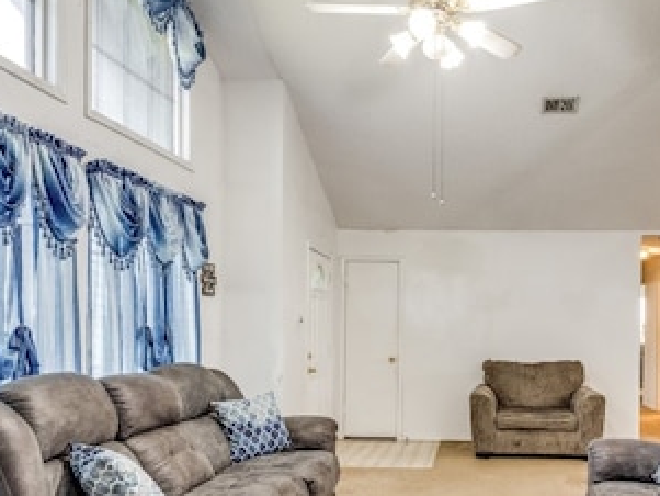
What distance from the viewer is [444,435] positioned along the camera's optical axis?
6.53 metres

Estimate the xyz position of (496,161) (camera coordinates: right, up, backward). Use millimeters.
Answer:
(1527, 770, -5762)

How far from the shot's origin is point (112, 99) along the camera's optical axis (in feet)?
13.4

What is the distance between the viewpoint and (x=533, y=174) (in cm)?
584

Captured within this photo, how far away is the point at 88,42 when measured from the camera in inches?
150

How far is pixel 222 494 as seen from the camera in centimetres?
293

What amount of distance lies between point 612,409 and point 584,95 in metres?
3.23

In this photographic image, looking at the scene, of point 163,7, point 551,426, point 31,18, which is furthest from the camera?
point 551,426

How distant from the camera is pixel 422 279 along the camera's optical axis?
22.3 ft

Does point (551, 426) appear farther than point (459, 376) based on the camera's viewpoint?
No

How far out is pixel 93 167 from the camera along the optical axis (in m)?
3.67

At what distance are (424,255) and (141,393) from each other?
4126 millimetres

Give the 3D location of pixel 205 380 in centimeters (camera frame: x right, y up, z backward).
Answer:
(-71, -80, -390)

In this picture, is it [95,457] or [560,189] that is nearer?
[95,457]

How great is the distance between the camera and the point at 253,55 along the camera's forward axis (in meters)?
5.10

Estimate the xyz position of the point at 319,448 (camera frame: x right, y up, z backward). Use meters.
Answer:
(-0.06, -1.23, -3.85)

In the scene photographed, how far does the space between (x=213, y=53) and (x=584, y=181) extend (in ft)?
10.9

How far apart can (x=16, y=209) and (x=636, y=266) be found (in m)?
5.55

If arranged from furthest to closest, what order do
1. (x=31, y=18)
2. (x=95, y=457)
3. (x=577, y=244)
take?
(x=577, y=244), (x=31, y=18), (x=95, y=457)

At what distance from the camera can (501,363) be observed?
6166 mm

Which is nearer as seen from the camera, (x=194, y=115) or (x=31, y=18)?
(x=31, y=18)

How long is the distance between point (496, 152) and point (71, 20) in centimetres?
341

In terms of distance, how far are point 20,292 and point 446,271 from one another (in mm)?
4504
